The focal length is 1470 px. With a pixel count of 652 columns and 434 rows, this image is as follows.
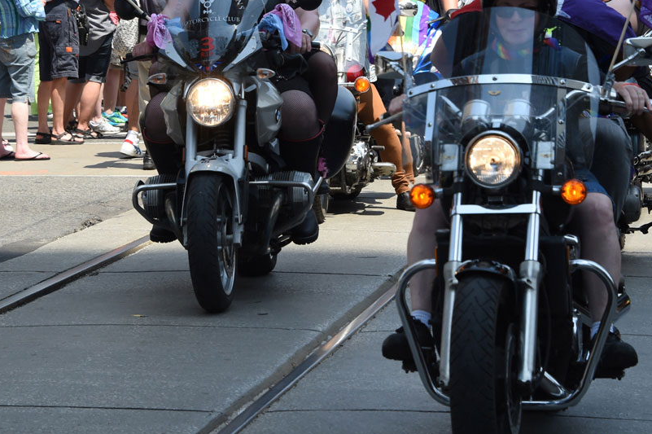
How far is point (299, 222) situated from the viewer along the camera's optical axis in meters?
6.83

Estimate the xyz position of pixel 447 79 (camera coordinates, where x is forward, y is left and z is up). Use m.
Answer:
(4.39, -0.36, 0.41)

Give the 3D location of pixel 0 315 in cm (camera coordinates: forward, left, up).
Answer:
(645, 142, -43)

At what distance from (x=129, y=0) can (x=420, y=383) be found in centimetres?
239

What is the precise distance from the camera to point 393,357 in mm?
4453

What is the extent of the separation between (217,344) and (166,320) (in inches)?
19.9

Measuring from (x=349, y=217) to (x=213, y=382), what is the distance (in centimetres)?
384

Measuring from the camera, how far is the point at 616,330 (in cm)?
469

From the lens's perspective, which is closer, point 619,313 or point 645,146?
point 619,313

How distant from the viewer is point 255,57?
257 inches

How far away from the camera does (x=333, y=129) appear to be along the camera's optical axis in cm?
762

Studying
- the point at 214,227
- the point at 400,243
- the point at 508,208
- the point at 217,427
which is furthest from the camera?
the point at 400,243

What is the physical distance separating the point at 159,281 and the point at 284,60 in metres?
1.27

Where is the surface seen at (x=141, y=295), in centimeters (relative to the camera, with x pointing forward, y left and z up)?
(683, 85, -36)

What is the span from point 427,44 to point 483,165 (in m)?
4.75

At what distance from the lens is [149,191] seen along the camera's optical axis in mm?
6560

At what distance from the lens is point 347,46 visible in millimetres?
9131

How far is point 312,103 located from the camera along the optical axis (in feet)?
22.6

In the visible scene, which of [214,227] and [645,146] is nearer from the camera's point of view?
[214,227]

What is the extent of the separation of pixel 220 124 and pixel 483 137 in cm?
240

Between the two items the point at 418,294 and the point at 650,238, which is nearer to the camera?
the point at 418,294

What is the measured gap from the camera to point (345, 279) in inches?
281

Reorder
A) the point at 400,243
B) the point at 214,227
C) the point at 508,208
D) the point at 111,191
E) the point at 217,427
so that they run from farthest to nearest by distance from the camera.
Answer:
1. the point at 111,191
2. the point at 400,243
3. the point at 214,227
4. the point at 217,427
5. the point at 508,208
